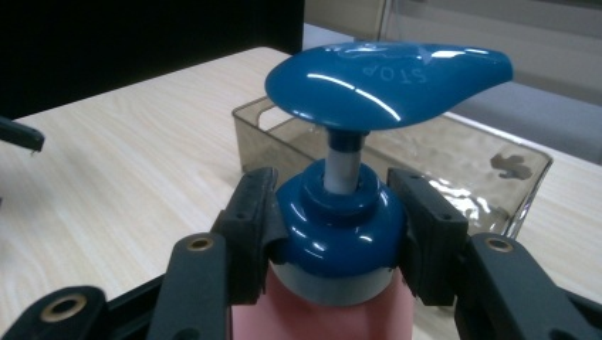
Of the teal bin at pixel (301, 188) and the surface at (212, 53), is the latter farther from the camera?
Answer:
No teal bin in view, so I can't say.
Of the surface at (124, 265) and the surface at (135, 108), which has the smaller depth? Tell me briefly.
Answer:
the surface at (124, 265)
